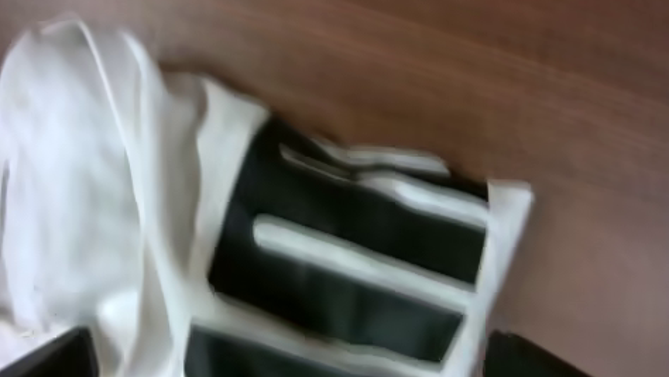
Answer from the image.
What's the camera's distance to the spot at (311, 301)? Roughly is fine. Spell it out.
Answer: One hundred eighty-seven millimetres.
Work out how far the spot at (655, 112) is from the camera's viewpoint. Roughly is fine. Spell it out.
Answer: One hundred eighty-seven millimetres.
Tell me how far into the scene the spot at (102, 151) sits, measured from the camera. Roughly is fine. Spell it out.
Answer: One hundred seventy-six millimetres.
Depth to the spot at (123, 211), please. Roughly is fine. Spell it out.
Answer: One hundred eighty-one millimetres.
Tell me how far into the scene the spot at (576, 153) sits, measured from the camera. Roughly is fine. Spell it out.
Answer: One hundred ninety-one millimetres.
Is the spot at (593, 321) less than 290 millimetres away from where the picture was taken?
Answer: Yes.
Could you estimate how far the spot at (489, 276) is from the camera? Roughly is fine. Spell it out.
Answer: One hundred ninety-two millimetres.
